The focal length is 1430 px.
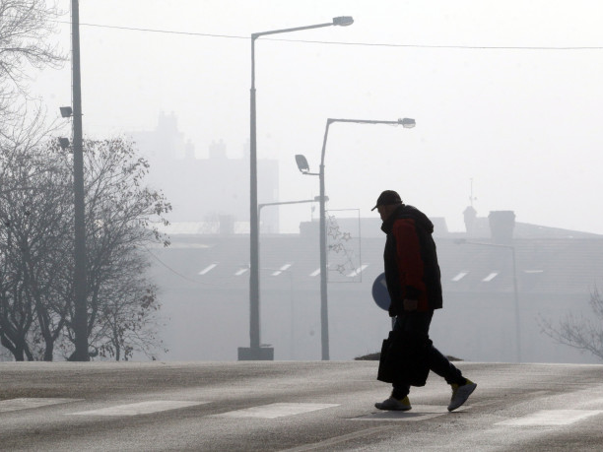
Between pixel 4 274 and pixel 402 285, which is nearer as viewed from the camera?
pixel 402 285

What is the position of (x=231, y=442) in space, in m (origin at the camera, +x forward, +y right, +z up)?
(8.10, -0.40, -1.22)

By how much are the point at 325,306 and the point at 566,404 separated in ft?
95.1

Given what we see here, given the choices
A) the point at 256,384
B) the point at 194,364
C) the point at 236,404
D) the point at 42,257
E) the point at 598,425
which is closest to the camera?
the point at 598,425

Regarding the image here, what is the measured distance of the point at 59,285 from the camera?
37.0 metres

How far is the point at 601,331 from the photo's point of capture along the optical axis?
67.6 m

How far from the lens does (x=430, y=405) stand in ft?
35.1

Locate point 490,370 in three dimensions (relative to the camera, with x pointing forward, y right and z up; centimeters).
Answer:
(1598, 211, -162)

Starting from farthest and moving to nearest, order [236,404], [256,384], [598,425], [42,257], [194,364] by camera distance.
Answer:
[42,257], [194,364], [256,384], [236,404], [598,425]

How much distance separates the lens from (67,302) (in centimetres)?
3672

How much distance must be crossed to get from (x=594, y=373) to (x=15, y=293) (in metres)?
22.3

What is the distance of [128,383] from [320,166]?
28.7m

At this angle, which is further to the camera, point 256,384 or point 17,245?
point 17,245

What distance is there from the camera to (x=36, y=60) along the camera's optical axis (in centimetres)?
3660

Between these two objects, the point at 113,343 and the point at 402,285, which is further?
the point at 113,343

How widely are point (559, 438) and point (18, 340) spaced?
92.1 feet

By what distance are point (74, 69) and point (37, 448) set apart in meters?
20.6

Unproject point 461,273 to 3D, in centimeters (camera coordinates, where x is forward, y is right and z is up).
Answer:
(7948, 889, -263)

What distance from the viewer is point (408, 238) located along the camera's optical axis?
997 cm

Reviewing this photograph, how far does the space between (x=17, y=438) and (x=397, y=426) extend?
2317 mm

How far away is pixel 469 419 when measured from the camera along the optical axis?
30.9 ft

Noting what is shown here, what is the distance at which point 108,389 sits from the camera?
1234 cm

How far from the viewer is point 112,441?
8230mm
